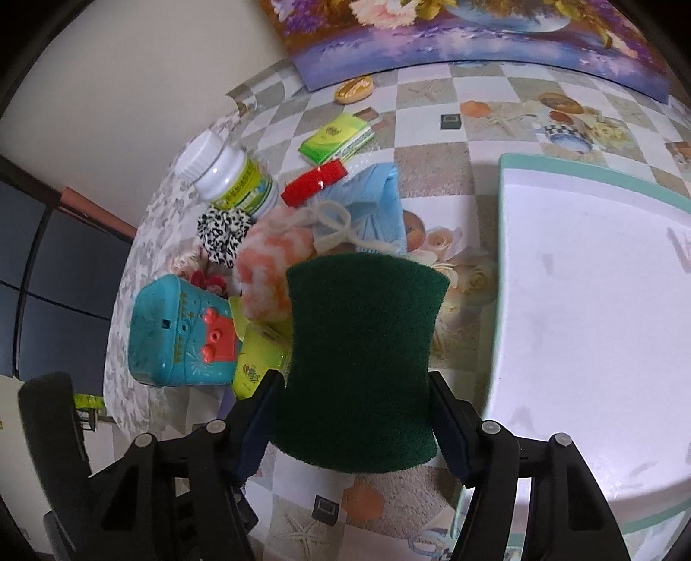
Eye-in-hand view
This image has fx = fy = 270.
The real width of the green sponge @ <360, 345> is roughly 56 mm.
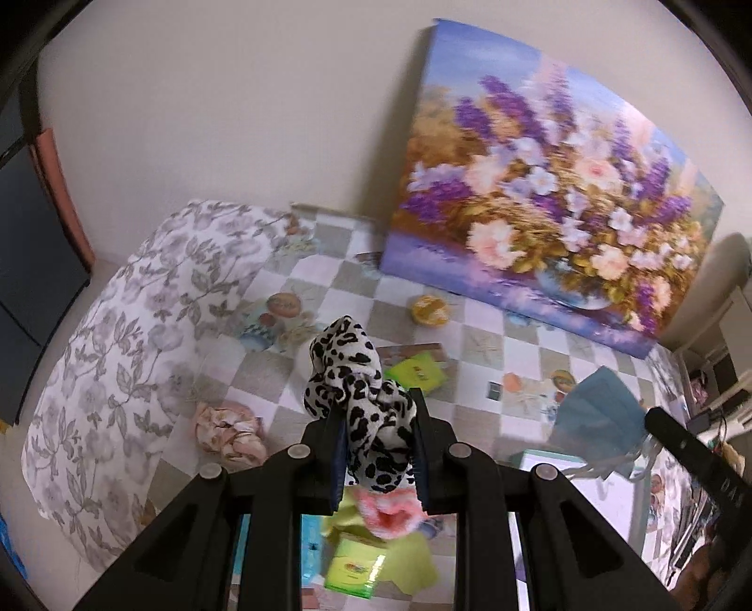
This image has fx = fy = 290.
The real width of the small round tin @ <429, 309> is roughly 56 mm.
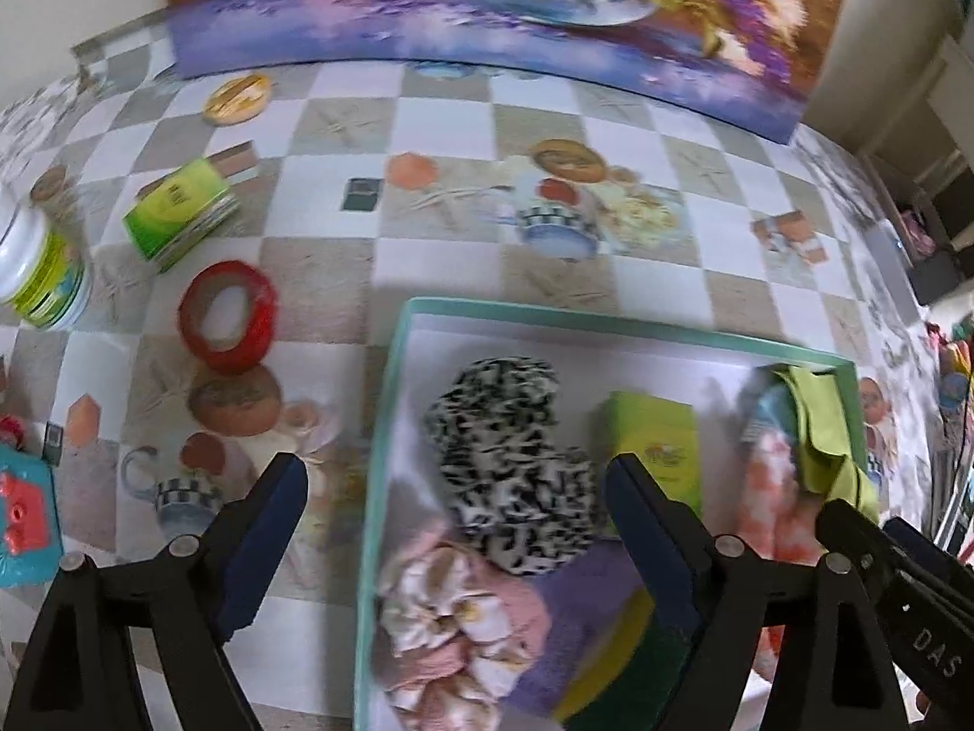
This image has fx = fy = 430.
The real width of the leopard-print scrunchie @ <511, 465> is roughly 45 mm.
